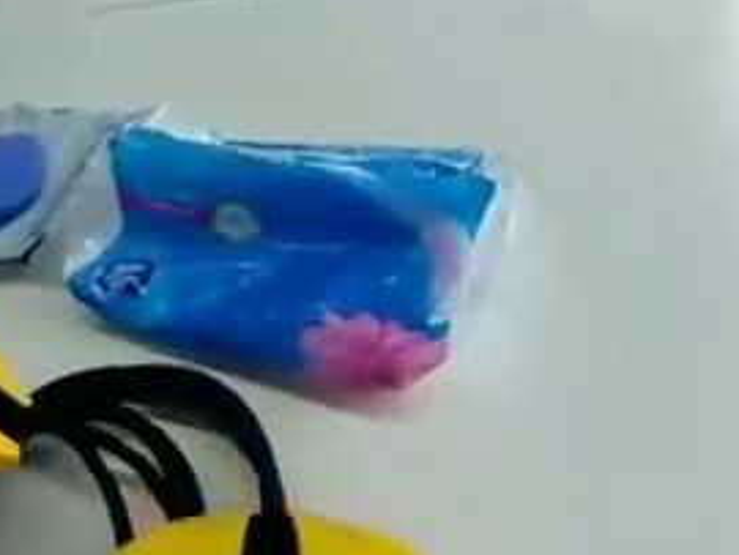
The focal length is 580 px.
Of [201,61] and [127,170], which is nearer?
[127,170]

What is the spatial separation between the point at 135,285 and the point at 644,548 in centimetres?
17.2

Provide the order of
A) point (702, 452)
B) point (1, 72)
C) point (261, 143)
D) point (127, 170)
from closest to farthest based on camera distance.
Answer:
1. point (702, 452)
2. point (127, 170)
3. point (261, 143)
4. point (1, 72)

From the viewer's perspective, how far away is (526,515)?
0.130 metres

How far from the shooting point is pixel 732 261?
0.179 m

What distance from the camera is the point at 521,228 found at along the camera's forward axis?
0.200 meters

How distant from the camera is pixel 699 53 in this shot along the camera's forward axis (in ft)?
0.951

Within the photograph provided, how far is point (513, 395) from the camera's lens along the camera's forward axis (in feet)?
0.507

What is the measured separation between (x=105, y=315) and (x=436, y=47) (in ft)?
0.761

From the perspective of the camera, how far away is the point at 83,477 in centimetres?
14.4

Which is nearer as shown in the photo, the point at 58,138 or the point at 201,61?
the point at 58,138

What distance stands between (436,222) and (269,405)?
72 millimetres

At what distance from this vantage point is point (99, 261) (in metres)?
0.189

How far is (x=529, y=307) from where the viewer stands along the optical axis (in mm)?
176

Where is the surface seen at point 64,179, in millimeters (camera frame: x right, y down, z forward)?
(-140, -46, 236)

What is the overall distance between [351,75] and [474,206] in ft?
0.531

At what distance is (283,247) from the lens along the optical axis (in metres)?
0.185

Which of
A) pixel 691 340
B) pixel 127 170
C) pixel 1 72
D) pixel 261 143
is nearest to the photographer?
pixel 691 340

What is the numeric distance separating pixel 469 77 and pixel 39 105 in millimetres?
277

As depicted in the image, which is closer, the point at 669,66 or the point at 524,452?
the point at 524,452

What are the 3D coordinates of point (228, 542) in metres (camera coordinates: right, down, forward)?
(-0.022, 0.045, 0.087)

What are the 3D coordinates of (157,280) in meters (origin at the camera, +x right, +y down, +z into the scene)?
(-0.070, 0.001, 0.181)

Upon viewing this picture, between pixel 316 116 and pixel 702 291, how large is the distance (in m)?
0.186
